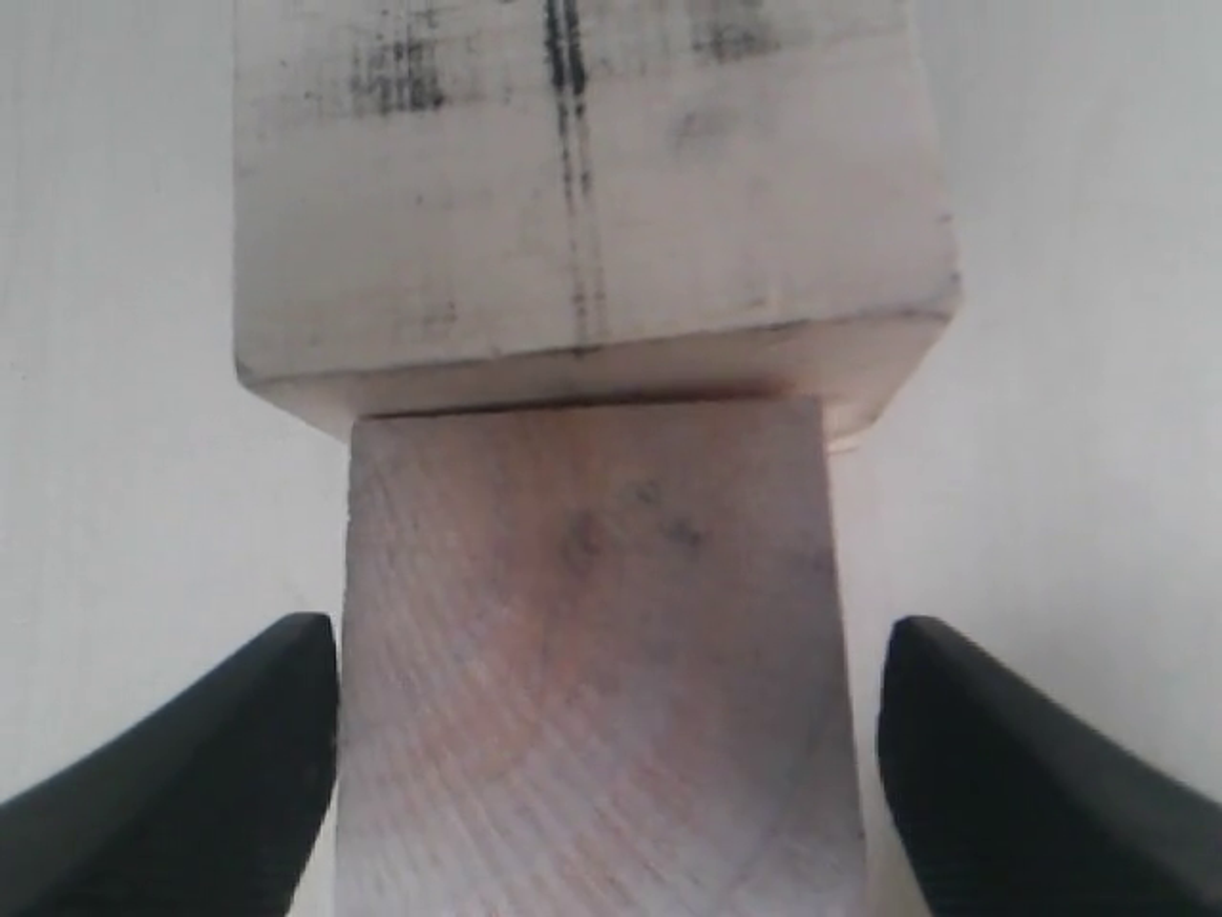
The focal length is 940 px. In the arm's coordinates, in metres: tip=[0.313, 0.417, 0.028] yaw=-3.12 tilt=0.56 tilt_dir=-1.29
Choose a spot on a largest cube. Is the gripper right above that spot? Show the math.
Largest cube: at (575, 172)
Where the gripper would land: (620, 685)
Offset right in the picture ≈ -0.003 m
Offset up in the picture ≈ 0.056 m
Picture right, in the arm's axes = (cos(yaw), sin(yaw)) = (cos(-3.12), sin(-3.12)) = (-1.000, -0.022)
Picture up, in the arm's axes = (-sin(yaw), cos(yaw)) = (0.022, -1.000)
Move = offset right · picture right + offset up · picture up = -0.003 · (-1.000, -0.022) + 0.056 · (0.022, -1.000) = (0.004, -0.056) m
New position = tip + move = (0.313, 0.417) + (0.004, -0.056) = (0.317, 0.361) m
Length of the move = √(0.004² + (-0.056)²) = 0.056 m
Lined up (within 0.02 m)? 0.056 ≥ 0.02, so no
